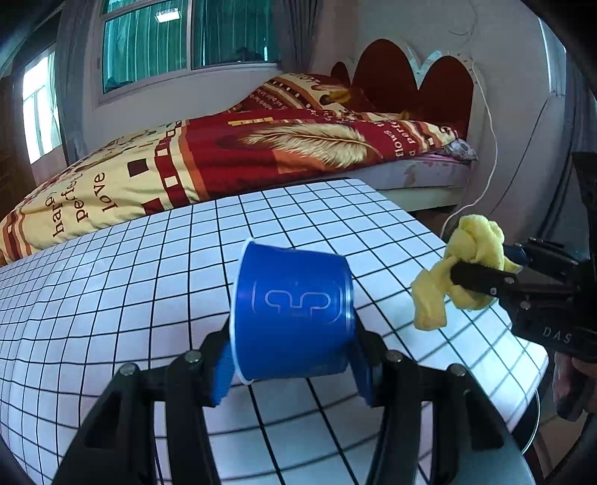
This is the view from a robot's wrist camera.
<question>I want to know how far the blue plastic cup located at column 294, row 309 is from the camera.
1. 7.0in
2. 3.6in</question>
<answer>2. 3.6in</answer>
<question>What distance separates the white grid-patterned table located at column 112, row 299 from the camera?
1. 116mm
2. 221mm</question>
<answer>2. 221mm</answer>
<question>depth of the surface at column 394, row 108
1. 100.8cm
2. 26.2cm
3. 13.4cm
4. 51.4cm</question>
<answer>1. 100.8cm</answer>
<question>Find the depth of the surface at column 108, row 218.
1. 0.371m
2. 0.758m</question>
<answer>1. 0.371m</answer>
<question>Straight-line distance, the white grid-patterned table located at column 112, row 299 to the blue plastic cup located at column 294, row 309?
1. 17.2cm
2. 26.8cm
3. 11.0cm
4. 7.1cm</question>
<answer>2. 26.8cm</answer>
